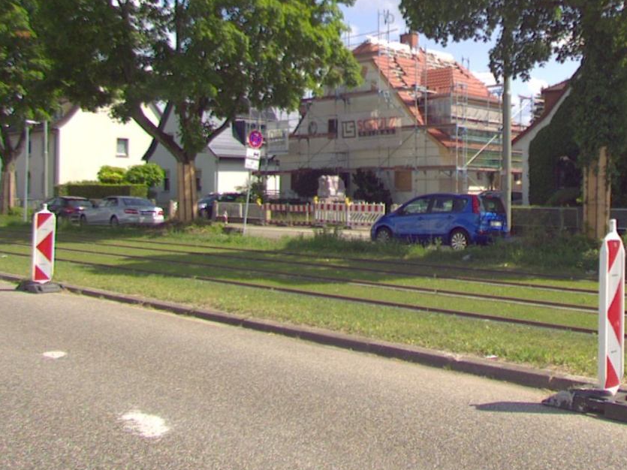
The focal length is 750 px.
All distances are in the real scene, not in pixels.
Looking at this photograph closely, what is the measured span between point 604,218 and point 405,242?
5320mm

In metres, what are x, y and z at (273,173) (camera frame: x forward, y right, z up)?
(54.42, -2.71, 4.29)

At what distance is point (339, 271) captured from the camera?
15163 millimetres

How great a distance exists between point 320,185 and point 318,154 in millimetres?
6646

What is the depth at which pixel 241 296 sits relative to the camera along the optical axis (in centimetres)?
1144

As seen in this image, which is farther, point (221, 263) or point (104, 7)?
point (104, 7)

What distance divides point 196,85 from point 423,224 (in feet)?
31.1

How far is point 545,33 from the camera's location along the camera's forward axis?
17.9 metres

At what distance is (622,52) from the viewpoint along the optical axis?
15.7m

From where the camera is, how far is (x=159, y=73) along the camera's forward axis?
30089 millimetres

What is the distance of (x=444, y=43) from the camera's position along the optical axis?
1901 centimetres

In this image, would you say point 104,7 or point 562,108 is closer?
point 104,7

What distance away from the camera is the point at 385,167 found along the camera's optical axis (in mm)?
39330

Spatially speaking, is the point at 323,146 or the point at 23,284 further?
the point at 323,146

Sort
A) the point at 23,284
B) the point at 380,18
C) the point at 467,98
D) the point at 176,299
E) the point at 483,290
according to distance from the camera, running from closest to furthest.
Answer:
the point at 176,299 < the point at 483,290 < the point at 23,284 < the point at 467,98 < the point at 380,18

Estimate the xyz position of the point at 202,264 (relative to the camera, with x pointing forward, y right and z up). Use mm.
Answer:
(17213, -2387, -611)

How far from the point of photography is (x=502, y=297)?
10.7 meters

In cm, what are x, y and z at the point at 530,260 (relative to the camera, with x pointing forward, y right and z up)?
(1503, 445, -54)

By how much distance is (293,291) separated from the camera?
11.8 meters

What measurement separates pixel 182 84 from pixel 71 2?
13.4 feet

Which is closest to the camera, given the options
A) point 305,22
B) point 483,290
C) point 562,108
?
point 483,290

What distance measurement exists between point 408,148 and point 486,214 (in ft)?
65.7

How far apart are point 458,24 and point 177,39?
12.5 m
